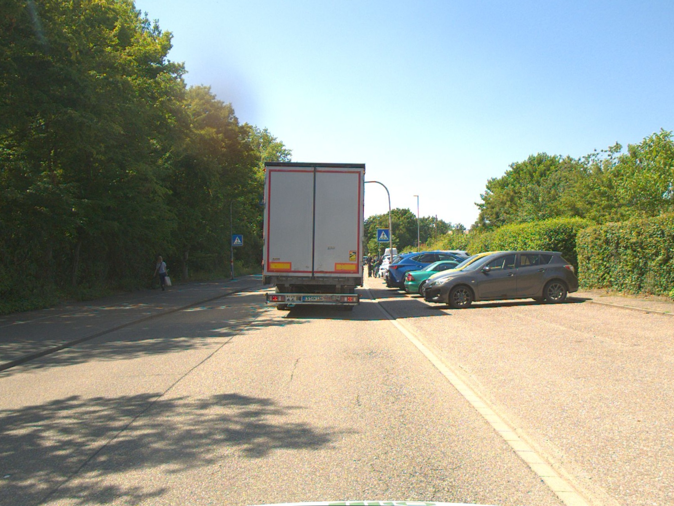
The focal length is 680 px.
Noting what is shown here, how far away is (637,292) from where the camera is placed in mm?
19460

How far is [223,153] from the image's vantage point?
42.4 m

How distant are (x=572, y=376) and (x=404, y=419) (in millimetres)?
2922

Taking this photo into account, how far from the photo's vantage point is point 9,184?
23.5 meters

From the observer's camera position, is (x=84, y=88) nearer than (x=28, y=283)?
Yes

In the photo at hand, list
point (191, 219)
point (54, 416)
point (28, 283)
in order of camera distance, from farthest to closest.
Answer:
1. point (191, 219)
2. point (28, 283)
3. point (54, 416)

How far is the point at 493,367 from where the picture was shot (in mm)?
9274

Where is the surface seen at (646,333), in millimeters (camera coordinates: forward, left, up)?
(11887, -5444, -1352)

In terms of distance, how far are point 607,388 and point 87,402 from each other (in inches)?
233

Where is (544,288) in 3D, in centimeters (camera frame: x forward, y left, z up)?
(1892, -581, -95)

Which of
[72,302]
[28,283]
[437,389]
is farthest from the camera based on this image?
[72,302]

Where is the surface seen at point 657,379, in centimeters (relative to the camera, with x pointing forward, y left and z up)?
(785, -372, -140)

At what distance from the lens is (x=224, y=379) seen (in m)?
8.96

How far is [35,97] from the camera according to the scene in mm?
17932

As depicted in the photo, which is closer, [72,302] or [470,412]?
[470,412]

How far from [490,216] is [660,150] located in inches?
1251

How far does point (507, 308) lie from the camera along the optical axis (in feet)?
63.3

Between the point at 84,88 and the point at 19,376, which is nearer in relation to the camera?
the point at 19,376

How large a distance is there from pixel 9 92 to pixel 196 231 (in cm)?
2631

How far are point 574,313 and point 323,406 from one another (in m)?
11.2

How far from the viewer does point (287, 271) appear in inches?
663

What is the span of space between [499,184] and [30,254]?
157 feet

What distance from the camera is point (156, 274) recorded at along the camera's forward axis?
33191 millimetres
